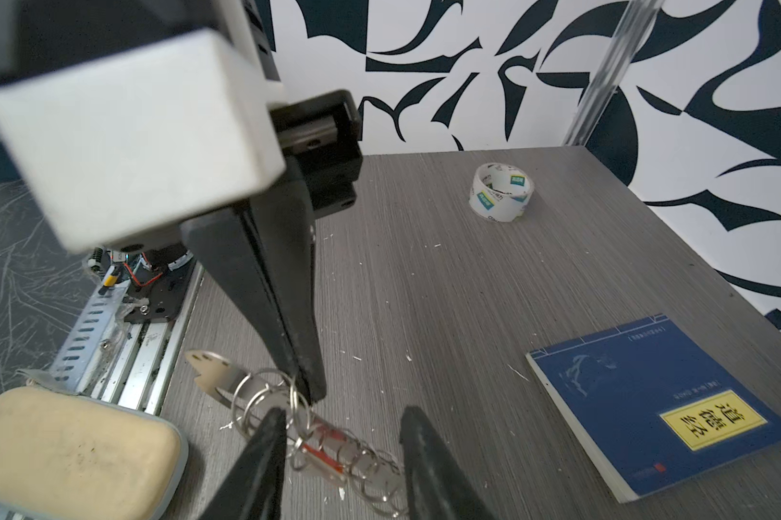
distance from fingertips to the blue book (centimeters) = 38.2
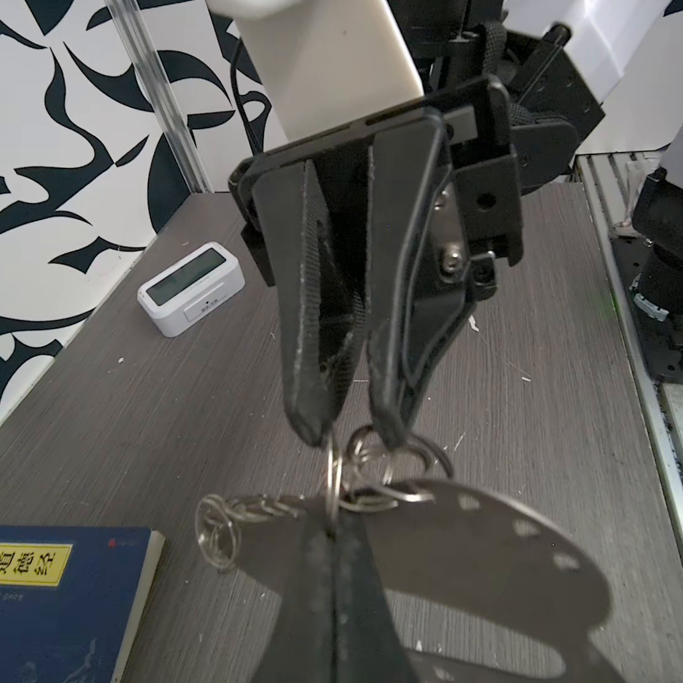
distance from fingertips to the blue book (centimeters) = 39.8
